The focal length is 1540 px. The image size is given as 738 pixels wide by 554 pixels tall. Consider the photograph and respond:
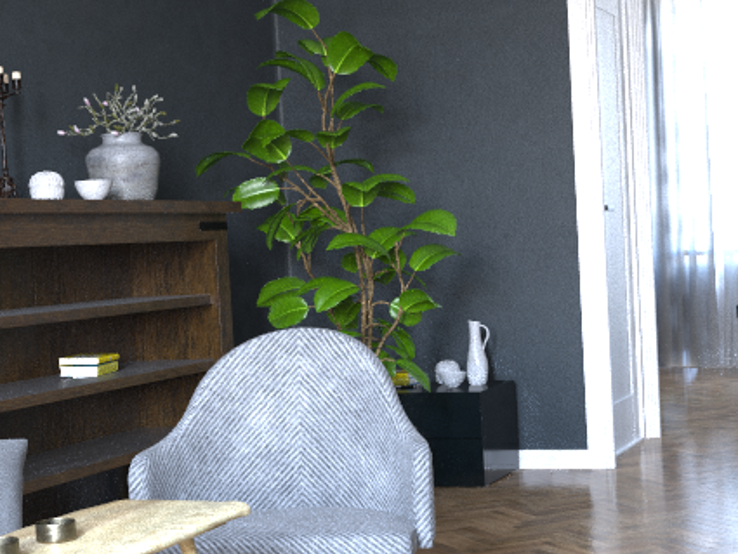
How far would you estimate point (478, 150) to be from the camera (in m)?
6.61

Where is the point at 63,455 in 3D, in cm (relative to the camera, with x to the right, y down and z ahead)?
(-97, 57, 498)

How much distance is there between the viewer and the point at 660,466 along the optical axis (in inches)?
252

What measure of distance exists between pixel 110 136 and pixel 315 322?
196cm

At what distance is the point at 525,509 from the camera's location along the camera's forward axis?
5.57m

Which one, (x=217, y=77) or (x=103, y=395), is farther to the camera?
(x=217, y=77)

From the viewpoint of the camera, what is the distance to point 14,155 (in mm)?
5128

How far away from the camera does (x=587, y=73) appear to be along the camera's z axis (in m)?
6.37

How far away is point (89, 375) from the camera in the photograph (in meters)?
5.03

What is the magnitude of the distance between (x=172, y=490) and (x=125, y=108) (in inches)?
105

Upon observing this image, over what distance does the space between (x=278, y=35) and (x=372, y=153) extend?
693mm

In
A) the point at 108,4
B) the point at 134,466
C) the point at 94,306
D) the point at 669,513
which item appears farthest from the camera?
the point at 108,4

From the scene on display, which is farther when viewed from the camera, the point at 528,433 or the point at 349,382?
the point at 528,433

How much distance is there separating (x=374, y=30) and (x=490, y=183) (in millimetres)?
854

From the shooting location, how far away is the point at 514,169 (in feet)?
21.5

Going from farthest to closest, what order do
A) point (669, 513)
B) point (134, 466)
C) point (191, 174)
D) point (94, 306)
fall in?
point (191, 174) > point (669, 513) > point (94, 306) > point (134, 466)

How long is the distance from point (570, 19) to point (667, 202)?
4.71 meters

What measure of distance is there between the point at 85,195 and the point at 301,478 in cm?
172

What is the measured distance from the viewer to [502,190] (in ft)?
21.6

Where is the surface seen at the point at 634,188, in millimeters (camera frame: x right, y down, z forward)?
(1258, -420, 7238)

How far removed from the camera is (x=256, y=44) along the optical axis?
678cm

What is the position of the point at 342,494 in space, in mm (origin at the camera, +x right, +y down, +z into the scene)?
(-58, 493, 3494)

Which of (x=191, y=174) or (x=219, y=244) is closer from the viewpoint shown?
(x=219, y=244)
